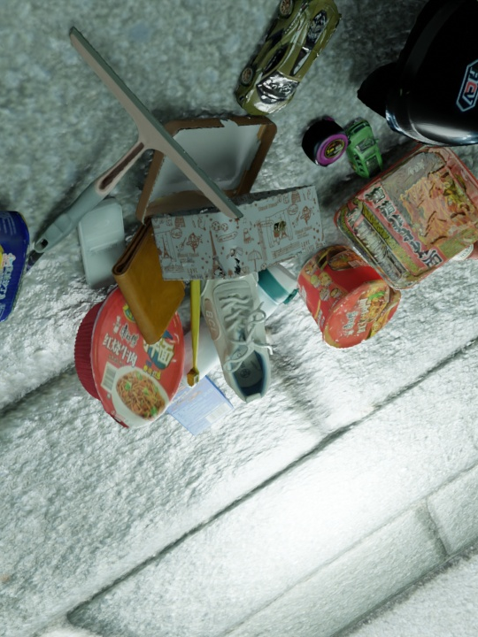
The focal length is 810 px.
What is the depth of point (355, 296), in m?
1.19
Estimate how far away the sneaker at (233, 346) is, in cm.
110.9
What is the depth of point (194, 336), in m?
1.12
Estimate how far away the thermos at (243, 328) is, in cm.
119.2
